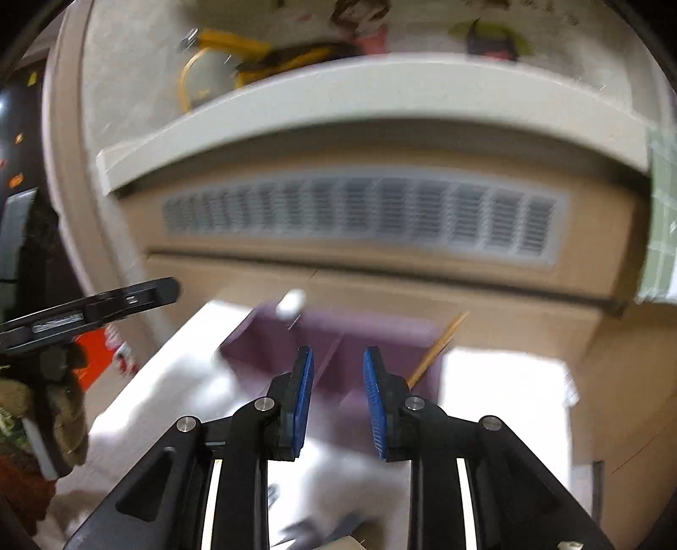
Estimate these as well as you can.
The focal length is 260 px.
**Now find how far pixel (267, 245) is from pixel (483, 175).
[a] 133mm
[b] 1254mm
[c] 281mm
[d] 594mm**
c

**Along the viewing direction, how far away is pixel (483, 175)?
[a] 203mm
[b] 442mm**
a

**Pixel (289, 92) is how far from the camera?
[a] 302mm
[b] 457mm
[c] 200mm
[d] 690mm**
c

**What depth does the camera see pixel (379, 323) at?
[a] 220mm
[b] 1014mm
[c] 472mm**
a

